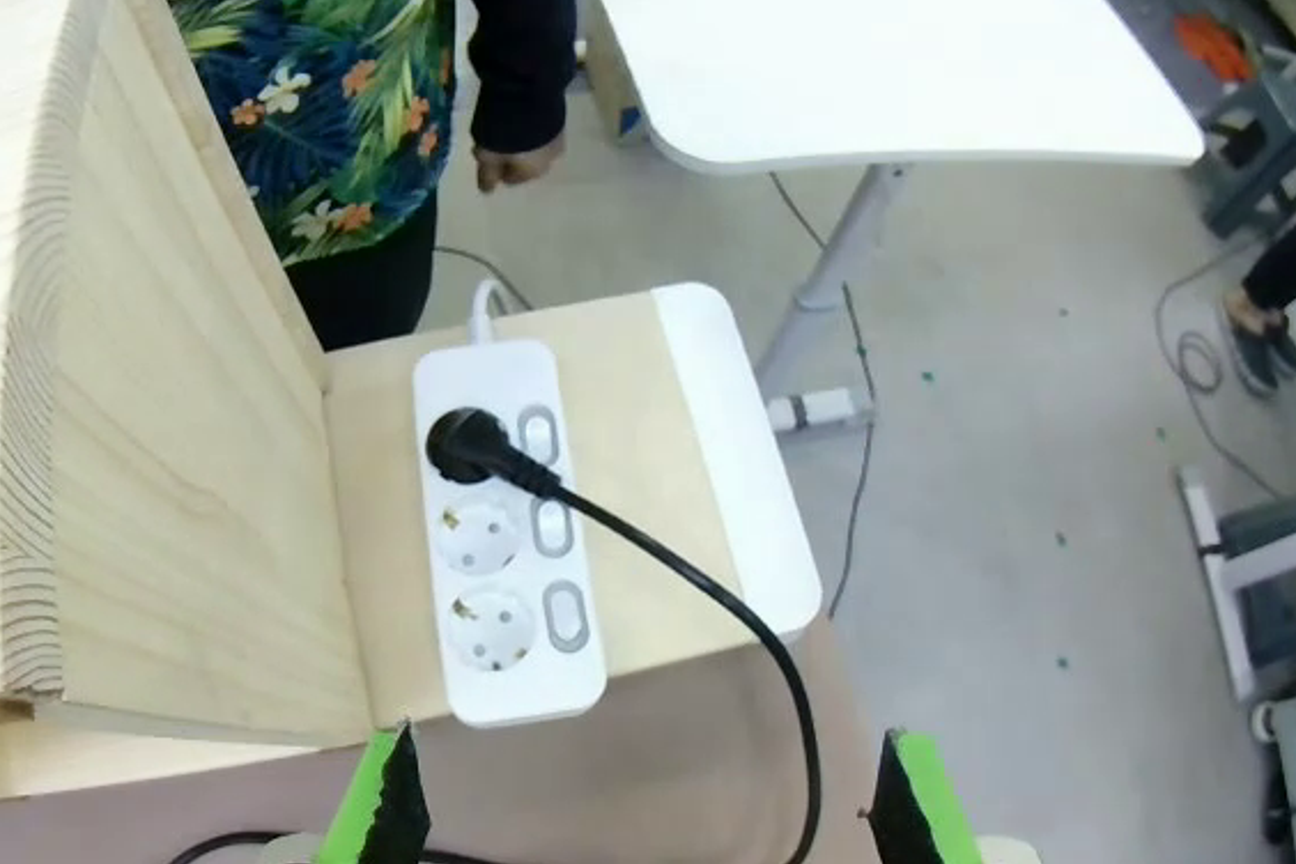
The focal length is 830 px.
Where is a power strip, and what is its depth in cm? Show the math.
Pixel: (506, 568)
Opposite edges: (472, 341), (532, 720)
Size in the image = sqrt((532 - 472)**2 + (720 - 341)**2) = 384 px
Physical size ~ 17.7 cm
Depth = focal length * physical size / size in the image = 830 * 17.7 / 384 = 38.3 cm
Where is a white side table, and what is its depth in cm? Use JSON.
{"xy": [888, 54], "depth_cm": 62.9}
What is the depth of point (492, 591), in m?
0.349
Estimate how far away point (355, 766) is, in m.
0.414
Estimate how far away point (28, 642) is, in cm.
10.4
